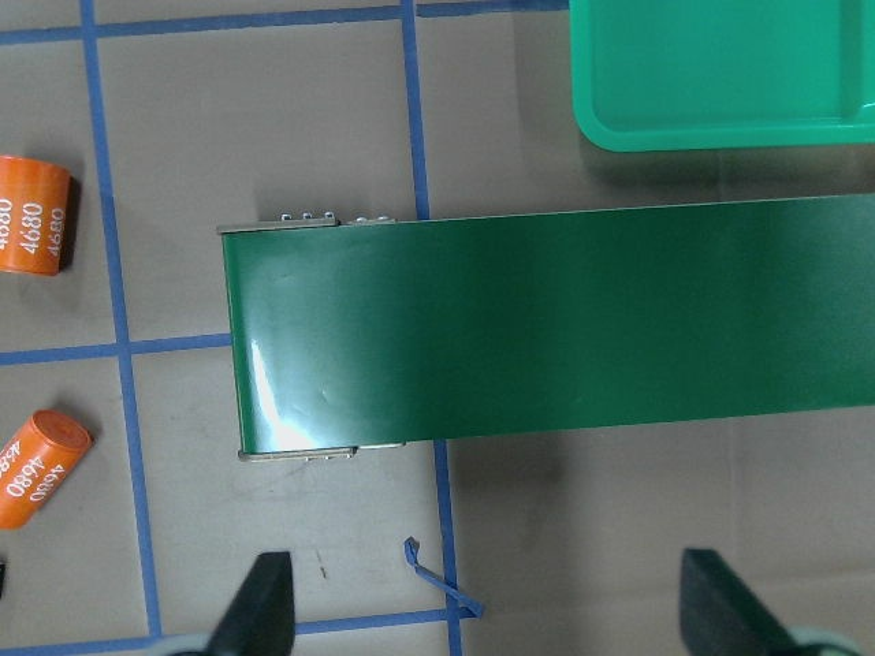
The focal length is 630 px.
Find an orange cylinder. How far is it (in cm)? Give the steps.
Position in the image: (34, 187)
Edge pixels: (34, 160), (34, 274)
Size in pixels = 274 - 160 = 114 px
True size ~ 7.9 cm
Depth = focal length * true size / size in pixels = 630 * 7.9 / 114 = 43.7 cm
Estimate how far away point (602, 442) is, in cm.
51.5
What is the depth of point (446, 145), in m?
0.492
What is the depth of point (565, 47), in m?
0.491
